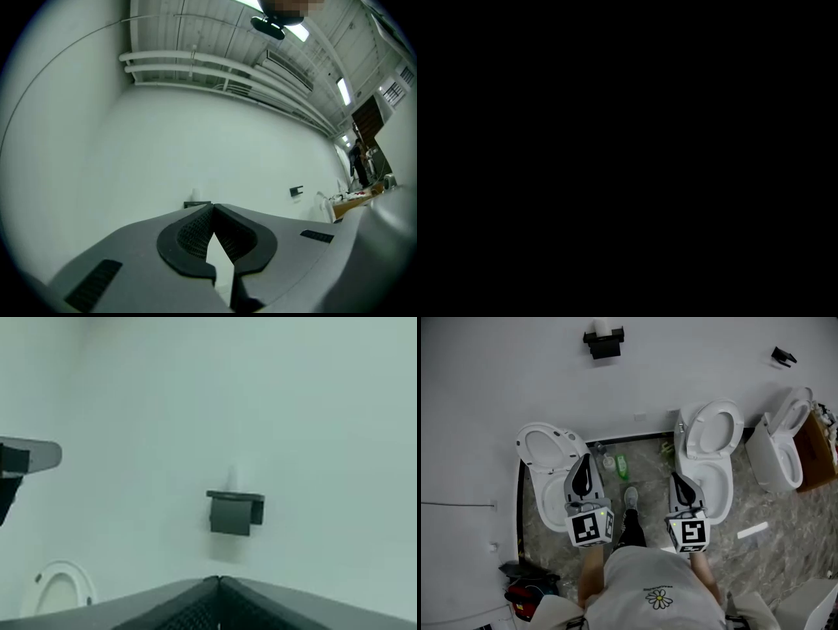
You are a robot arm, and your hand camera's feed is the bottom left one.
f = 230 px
> How far off is the holder near (233, 509) from whoever took this picture in inches? A rough figure will do. Spell it out.
twenty-nine inches
> Looking at the picture, what's the actual width of the holder near (233, 509) in inches? A rough figure will do. Spell it out.
seven inches
